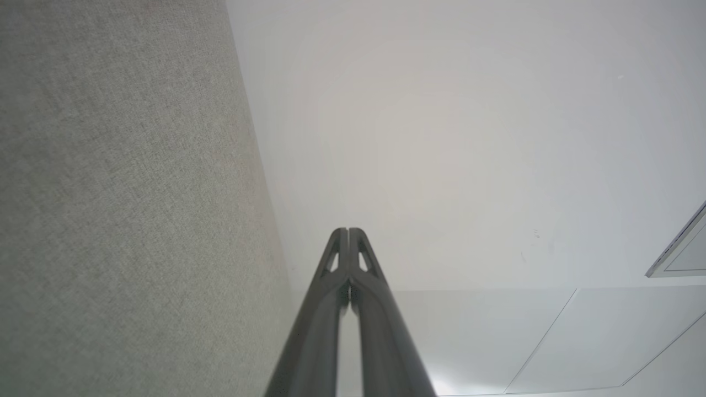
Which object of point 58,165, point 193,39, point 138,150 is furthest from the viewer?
point 193,39

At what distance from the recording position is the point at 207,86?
0.240 metres

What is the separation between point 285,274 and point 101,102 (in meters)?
0.396

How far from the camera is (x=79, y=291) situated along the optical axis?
0.126 metres

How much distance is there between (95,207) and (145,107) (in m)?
0.070

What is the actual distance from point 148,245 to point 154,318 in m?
0.050

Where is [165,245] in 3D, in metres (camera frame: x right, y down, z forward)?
(-0.125, 0.038, 0.181)

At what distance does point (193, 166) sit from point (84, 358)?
13.5cm

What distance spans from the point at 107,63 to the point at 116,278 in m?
0.118

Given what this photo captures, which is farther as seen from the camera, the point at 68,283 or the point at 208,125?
the point at 208,125

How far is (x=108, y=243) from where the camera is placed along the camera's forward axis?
0.463 ft

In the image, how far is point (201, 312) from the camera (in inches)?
8.67

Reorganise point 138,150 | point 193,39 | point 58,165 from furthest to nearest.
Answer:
point 193,39 > point 138,150 > point 58,165

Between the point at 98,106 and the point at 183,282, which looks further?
the point at 183,282

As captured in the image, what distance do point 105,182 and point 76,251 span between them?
0.120 feet

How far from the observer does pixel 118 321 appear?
14.7 cm

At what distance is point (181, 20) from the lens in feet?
0.682

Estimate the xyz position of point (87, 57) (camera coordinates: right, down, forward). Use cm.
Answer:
(-13.3, -6.8, 13.1)

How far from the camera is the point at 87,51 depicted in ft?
0.429

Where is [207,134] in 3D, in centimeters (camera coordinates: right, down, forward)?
(-12.5, -4.9, 23.6)

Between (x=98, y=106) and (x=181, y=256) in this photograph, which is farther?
(x=181, y=256)

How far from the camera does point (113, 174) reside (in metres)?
0.145

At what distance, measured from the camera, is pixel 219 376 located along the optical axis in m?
0.247
